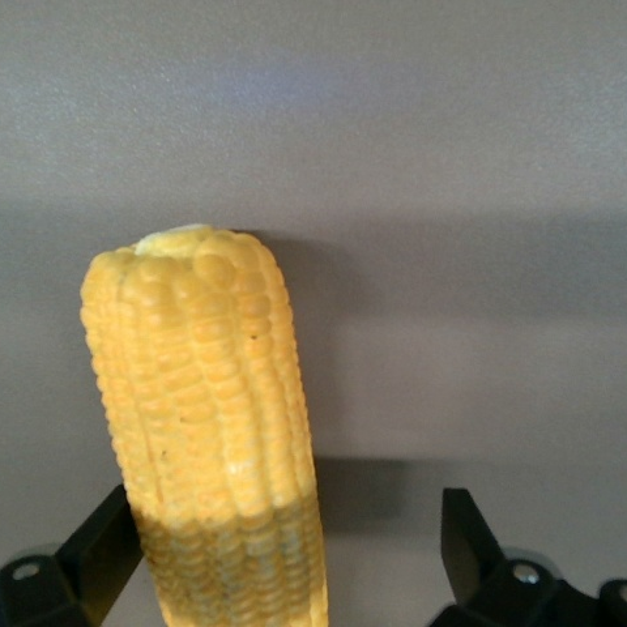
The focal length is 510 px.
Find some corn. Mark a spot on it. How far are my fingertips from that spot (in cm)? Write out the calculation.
Where the fingertips would meet: pixel (298, 499), depth ≈ 16.4 cm
Corn: pixel (204, 406), depth ≈ 11.1 cm
Ahead = object depth - fingertip depth = 11.1 - 16.4 = -5.3 cm
Right of the fingertips ≈ -1.7 cm
Down from the fingertips ≈ -4.0 cm
Straight-line distance = √(ahead² + right² + down²) = √((-5.3)² + (-1.7)² + (-4.0)²) = 6.9 cm
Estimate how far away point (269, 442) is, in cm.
11.7
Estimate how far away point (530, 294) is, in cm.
14.4
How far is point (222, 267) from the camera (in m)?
0.109
